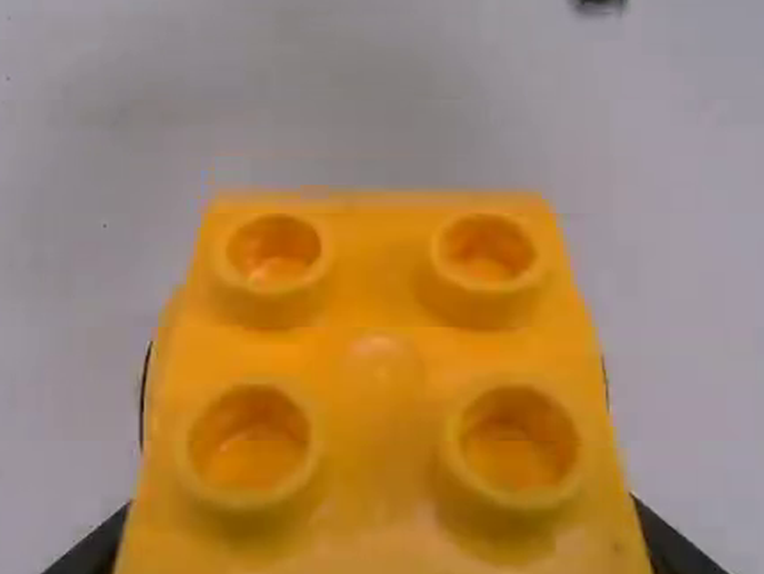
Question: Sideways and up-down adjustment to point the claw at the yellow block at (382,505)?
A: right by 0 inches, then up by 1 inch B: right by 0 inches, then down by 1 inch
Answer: A

